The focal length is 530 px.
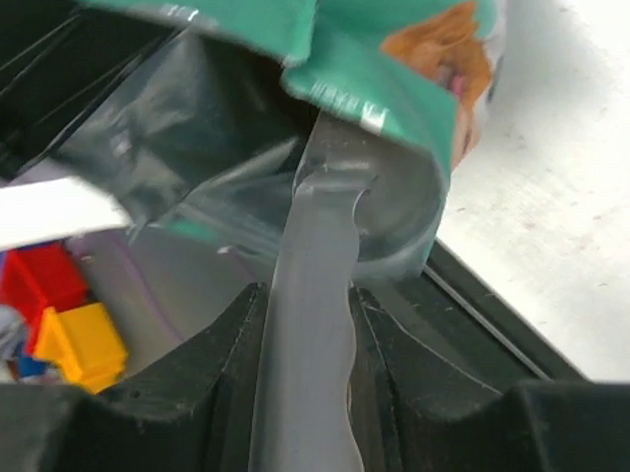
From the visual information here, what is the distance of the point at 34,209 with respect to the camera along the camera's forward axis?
434 millimetres

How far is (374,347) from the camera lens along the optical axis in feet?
0.313

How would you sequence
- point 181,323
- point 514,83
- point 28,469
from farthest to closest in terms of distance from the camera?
point 181,323
point 514,83
point 28,469

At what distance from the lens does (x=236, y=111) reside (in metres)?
0.220

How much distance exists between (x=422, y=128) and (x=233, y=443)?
0.120 meters

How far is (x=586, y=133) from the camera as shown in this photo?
0.410m

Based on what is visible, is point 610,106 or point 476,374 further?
point 476,374

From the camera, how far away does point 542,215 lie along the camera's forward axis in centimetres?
44.1

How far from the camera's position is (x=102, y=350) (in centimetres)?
80.6

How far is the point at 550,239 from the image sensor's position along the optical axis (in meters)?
0.440

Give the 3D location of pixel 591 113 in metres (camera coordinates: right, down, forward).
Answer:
(0.215, -0.095, 0.405)

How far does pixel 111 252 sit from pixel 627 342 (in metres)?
0.702

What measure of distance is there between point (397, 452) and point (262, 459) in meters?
0.054

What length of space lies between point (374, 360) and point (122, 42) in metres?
0.145

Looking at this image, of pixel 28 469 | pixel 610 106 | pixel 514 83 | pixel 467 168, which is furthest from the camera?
pixel 467 168

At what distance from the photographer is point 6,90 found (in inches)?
6.60

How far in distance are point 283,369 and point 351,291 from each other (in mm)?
27

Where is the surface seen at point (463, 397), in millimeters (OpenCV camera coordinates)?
(20, 22, 71)

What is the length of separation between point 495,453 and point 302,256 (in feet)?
0.337

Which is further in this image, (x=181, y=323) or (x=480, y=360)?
(x=181, y=323)

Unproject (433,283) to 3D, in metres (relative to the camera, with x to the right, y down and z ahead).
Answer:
(0.115, 0.046, 0.514)

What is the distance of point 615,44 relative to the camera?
15.23 inches

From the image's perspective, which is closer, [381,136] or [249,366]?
[249,366]
